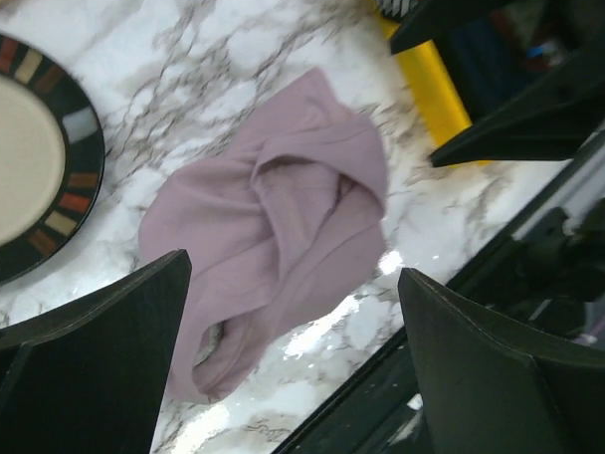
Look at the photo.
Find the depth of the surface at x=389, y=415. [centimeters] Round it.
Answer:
Its depth is about 38 cm.
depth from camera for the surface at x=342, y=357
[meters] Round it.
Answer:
I'd say 0.37 m.
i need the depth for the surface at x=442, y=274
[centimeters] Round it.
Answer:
It's about 43 cm away.
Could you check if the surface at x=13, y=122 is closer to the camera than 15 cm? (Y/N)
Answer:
N.
